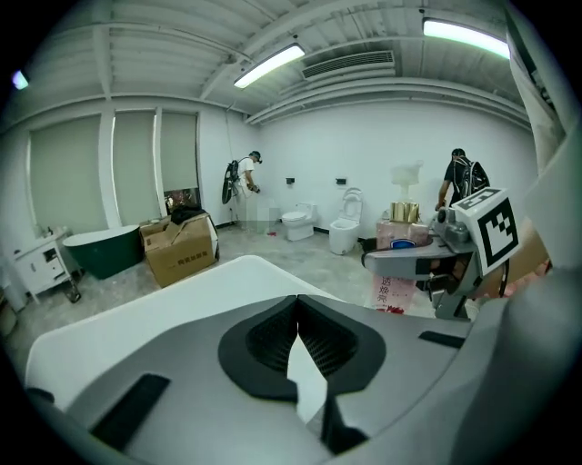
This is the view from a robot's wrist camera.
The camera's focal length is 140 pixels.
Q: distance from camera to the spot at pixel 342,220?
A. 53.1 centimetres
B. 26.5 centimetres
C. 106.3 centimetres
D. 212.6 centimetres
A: D
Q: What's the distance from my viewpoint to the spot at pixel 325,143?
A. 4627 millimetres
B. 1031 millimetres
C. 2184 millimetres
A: C
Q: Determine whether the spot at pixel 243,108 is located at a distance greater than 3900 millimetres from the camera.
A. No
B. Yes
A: A
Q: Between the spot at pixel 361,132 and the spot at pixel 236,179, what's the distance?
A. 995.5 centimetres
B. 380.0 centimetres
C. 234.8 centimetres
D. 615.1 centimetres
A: C
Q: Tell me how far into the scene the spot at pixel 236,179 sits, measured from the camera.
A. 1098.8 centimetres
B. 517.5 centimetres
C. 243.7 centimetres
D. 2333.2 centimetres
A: C
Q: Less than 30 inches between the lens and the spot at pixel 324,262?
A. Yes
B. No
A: B
